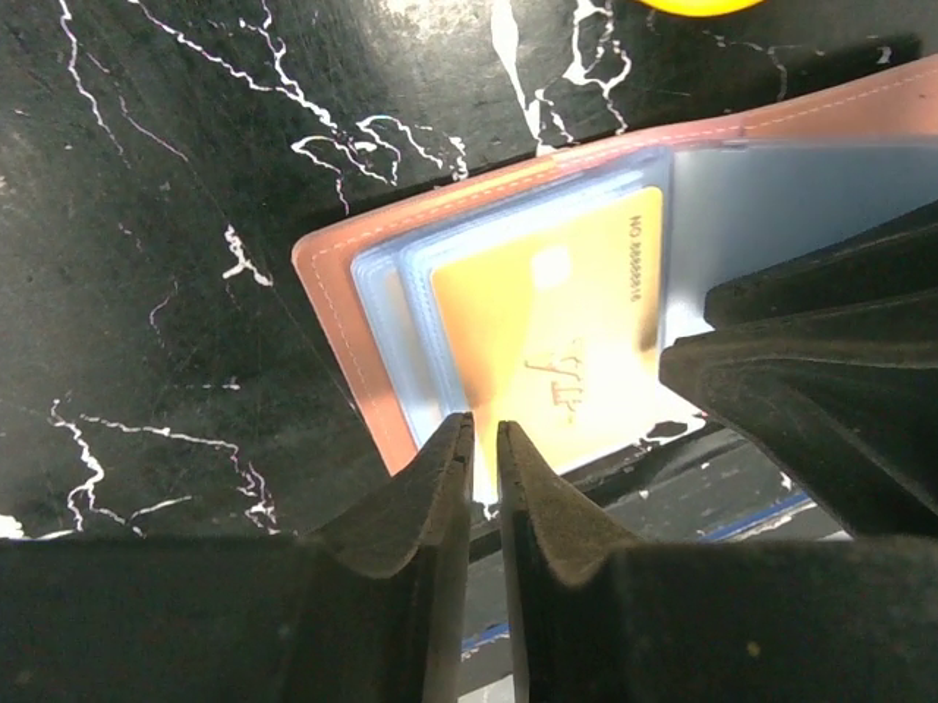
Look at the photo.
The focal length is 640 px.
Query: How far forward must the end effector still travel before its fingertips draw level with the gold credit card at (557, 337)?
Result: 22 millimeters.
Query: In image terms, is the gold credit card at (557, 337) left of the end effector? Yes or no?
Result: No.
